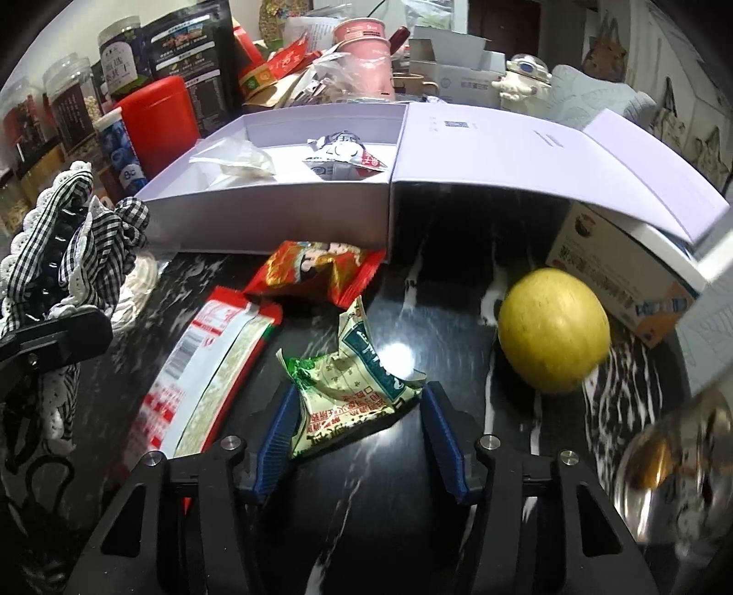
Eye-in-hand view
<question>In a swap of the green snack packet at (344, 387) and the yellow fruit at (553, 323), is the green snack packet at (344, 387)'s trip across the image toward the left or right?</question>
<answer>Right</answer>
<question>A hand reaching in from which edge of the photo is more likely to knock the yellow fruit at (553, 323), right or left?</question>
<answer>Right</answer>
